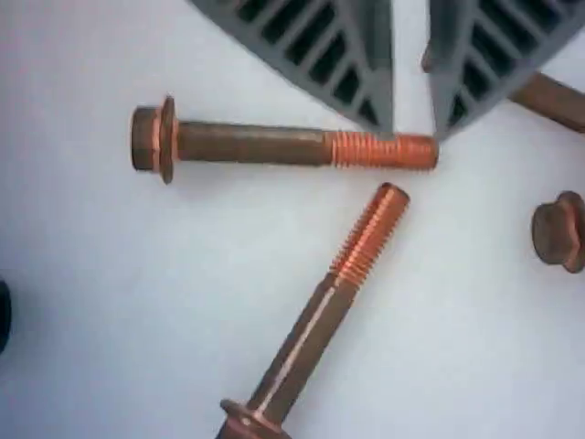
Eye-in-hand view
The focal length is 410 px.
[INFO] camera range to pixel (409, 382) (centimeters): 21.8
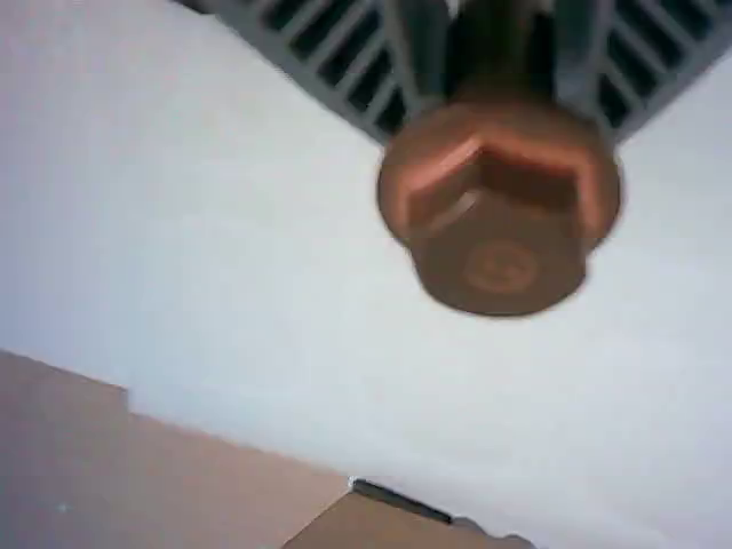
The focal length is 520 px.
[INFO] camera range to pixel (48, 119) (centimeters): 20.5
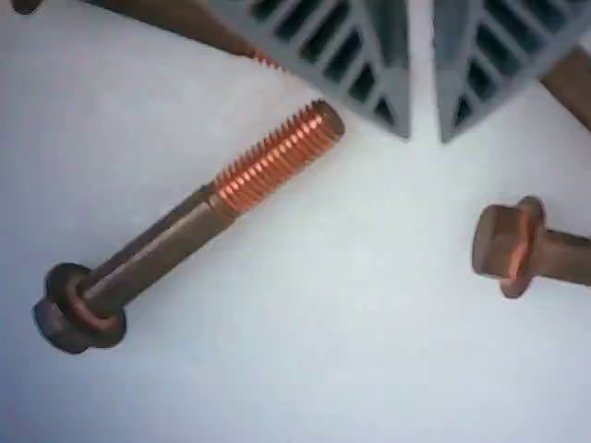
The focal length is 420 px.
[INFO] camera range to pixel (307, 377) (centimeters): 17.5
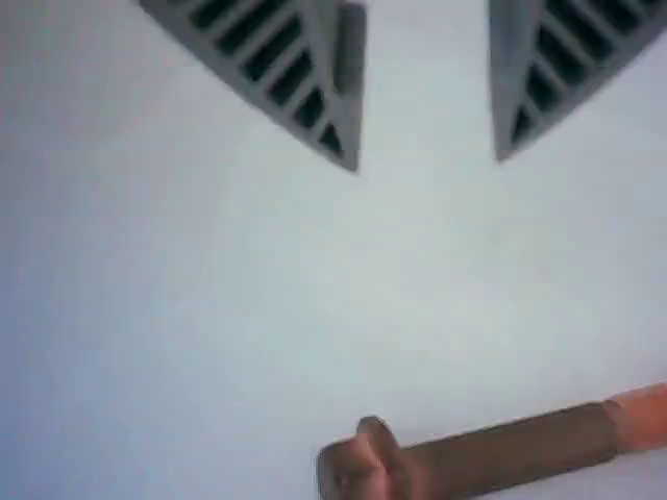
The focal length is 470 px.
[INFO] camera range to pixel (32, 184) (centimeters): 19.4
